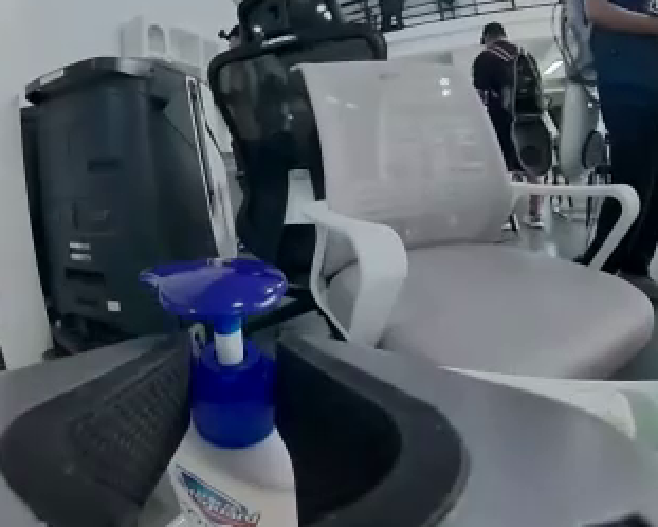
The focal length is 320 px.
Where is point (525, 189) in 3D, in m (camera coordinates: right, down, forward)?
(0.460, -0.146, 0.718)

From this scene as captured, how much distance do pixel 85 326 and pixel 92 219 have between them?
401 millimetres

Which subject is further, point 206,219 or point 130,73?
point 206,219

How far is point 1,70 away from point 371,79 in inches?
45.66

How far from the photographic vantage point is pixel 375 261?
0.332m

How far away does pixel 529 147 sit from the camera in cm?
230.2

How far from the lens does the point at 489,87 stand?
213.7cm

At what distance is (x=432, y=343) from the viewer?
1.271 feet

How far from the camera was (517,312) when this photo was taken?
0.441 metres

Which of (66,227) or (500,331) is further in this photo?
(66,227)

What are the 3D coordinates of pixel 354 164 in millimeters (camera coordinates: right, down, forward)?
(55, -191, 620)

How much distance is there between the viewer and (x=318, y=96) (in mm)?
603

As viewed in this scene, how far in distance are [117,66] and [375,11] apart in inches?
211.38

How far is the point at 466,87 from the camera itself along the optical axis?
0.714m

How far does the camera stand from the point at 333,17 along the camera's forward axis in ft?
2.247

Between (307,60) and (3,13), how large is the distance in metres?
1.059

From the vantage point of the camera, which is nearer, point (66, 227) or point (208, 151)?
point (66, 227)
